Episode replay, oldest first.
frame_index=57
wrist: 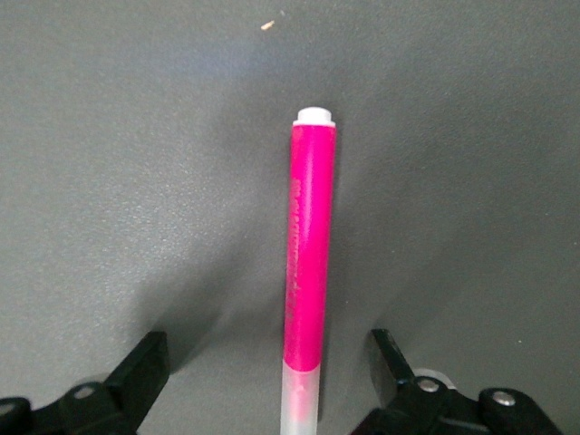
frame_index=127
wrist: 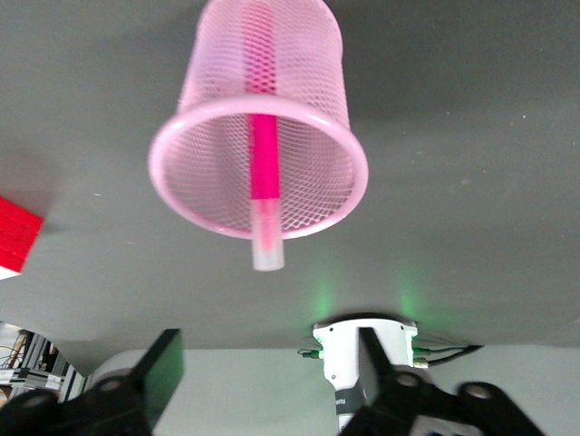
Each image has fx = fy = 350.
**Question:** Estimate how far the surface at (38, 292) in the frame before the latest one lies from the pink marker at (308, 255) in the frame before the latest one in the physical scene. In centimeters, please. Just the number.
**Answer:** 11.2

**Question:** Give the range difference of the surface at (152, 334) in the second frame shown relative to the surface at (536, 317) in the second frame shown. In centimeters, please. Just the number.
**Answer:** 11.9

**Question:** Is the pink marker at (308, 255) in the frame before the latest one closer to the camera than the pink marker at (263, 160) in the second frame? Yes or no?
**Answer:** Yes.

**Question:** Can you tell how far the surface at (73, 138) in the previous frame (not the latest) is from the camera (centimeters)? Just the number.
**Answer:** 13.4

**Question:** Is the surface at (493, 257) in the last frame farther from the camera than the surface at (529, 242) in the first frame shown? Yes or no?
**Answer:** Yes.

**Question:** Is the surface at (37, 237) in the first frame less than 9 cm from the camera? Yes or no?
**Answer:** No.

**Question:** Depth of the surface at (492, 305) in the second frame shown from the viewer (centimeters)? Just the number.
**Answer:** 54.9

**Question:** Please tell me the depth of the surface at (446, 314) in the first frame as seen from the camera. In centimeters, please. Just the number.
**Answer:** 15.0

